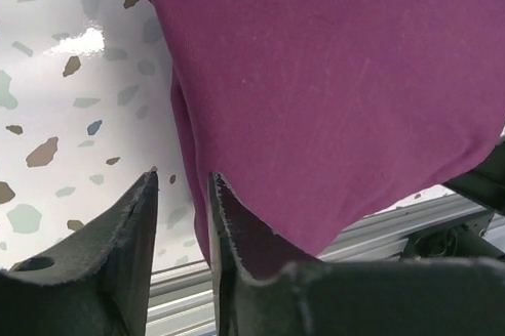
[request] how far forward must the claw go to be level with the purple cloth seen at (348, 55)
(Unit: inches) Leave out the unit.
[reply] 2.8
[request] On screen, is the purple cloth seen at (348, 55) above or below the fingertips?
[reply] above
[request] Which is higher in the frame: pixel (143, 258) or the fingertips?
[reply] the fingertips
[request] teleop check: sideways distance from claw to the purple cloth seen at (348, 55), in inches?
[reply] 3.2 right
